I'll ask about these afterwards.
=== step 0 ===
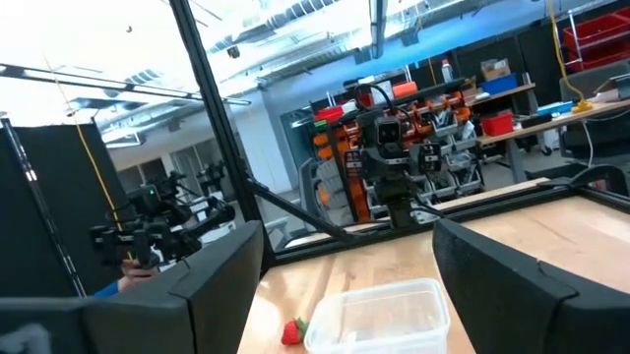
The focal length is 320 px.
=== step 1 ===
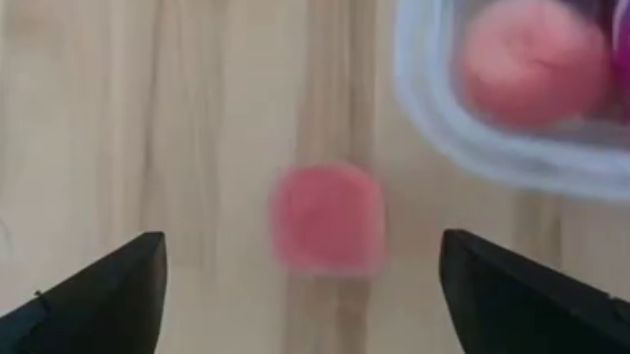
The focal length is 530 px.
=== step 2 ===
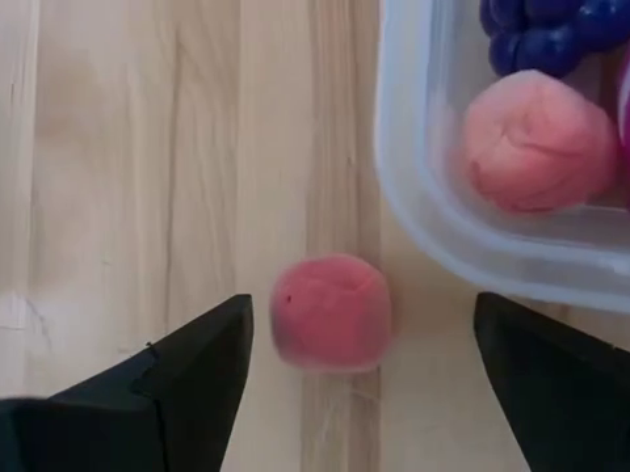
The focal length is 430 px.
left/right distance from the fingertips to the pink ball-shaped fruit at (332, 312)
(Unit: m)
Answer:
0.008 left
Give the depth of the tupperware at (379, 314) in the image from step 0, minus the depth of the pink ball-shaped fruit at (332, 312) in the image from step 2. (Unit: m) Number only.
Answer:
0.362
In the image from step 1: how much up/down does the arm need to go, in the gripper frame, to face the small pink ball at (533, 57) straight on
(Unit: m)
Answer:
0.038 up
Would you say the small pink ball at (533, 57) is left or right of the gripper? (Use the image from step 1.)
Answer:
right
